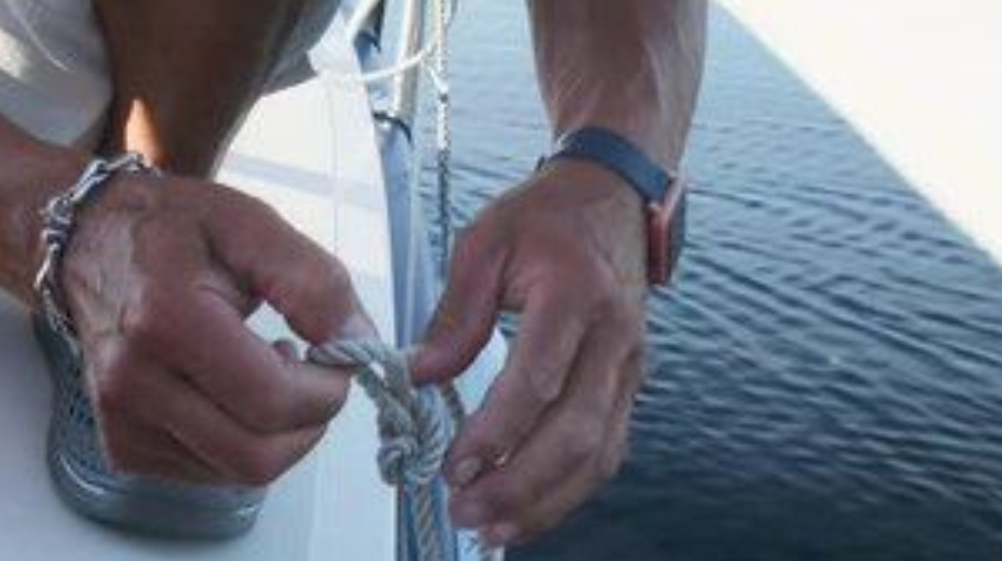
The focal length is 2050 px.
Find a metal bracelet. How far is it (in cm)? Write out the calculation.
Position in the image: (65, 232)
Endpoints: (41, 312), (101, 158)
Apparent size = √((101 − 41)² + (312 − 158)²) = 165 px
True size ≈ 6.3 cm
Distance = focal length × true size ÷ apparent size = 2050 × 6.3 ÷ 165 = 78.3 cm
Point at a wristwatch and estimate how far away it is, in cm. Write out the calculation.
Position in the image: (646, 185)
Endpoints: (589, 128), (679, 258)
Apparent size = √((679 − 589)² + (258 − 128)²) = 158 px
True size ≈ 7.3 cm
Distance = focal length × true size ÷ apparent size = 2050 × 7.3 ÷ 158 = 94.7 cm
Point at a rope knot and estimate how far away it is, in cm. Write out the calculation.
Position in the image: (395, 409)
Endpoints: (349, 338), (435, 475)
Apparent size = √((435 − 349)² + (475 − 338)²) = 162 px
True size ≈ 5.9 cm
Distance = focal length × true size ÷ apparent size = 2050 × 5.9 ÷ 162 = 74.7 cm
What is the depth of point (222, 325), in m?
0.712
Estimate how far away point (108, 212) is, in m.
0.760
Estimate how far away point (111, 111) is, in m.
1.129
